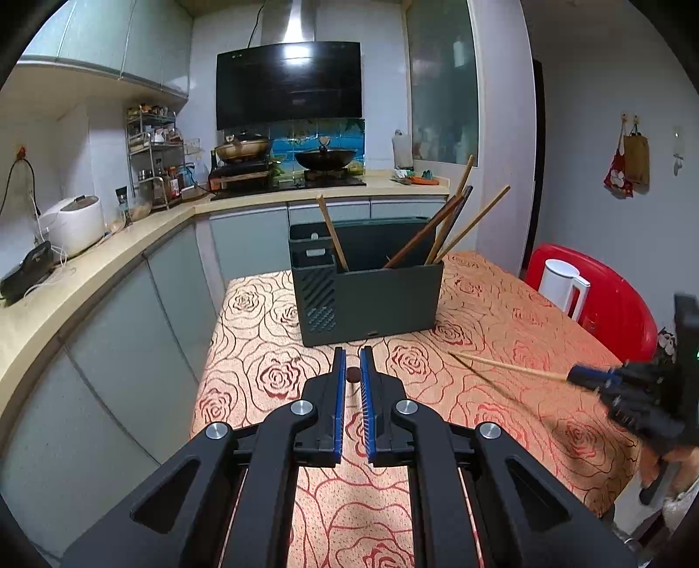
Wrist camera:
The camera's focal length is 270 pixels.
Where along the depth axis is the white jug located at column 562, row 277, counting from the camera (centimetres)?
I'd say 64.0 cm.
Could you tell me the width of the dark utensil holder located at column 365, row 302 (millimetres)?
Just about 205 mm.
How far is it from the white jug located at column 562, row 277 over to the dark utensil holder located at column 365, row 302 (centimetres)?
Straight line: 69.6 cm.
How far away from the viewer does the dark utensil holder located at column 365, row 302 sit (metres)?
The dark utensil holder located at column 365, row 302 sits about 0.365 m away.
